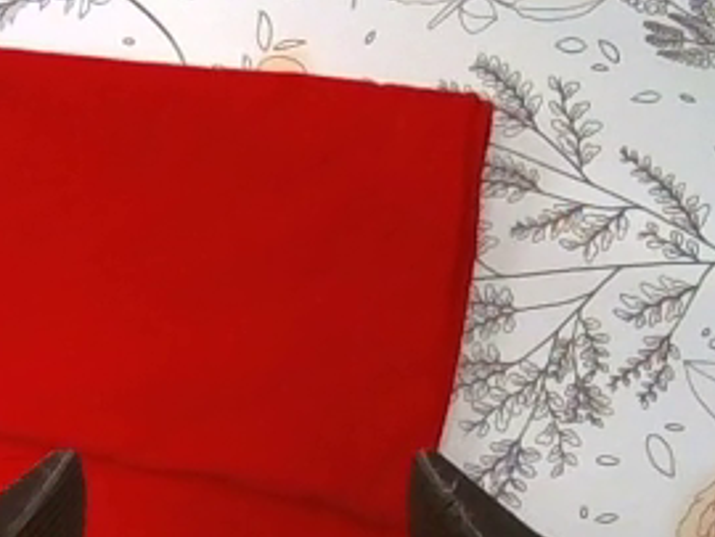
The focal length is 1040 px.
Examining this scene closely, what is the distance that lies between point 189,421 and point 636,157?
4.74 inches

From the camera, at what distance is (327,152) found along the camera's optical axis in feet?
0.83

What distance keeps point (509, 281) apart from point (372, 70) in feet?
0.20

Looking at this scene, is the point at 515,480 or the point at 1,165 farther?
the point at 1,165

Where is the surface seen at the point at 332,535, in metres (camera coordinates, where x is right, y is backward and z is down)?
(-0.006, -0.235, 0.061)

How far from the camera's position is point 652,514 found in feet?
0.76

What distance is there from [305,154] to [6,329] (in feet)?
0.28

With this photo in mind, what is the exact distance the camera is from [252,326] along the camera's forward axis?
24.6 cm

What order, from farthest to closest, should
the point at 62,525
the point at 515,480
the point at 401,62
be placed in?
the point at 401,62, the point at 515,480, the point at 62,525

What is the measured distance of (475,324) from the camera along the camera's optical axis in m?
0.24

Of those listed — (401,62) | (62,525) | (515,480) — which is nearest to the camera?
(62,525)

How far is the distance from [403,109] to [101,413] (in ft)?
0.34

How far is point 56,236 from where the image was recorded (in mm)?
254

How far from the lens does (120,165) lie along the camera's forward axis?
0.846 ft

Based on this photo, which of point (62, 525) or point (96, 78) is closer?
point (62, 525)

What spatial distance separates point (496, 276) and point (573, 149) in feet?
0.11

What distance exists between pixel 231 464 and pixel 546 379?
7.5 centimetres

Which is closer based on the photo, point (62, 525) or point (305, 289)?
point (62, 525)

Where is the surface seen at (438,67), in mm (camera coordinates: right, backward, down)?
(19, -258, -48)

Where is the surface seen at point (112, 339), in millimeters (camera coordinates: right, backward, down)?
(-59, -247, 17)

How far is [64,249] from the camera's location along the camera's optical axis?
0.25 m

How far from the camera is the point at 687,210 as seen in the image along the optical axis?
245 millimetres

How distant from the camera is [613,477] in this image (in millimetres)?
234
